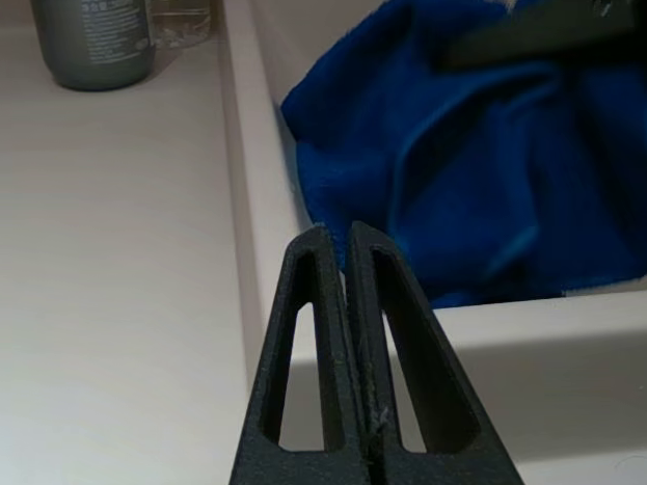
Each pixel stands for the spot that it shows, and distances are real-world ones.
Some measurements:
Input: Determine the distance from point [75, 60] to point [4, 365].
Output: 236 millimetres
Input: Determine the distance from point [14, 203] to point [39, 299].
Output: 81 millimetres
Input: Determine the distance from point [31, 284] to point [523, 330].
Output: 206 millimetres
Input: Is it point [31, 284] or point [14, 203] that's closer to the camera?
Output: Point [31, 284]
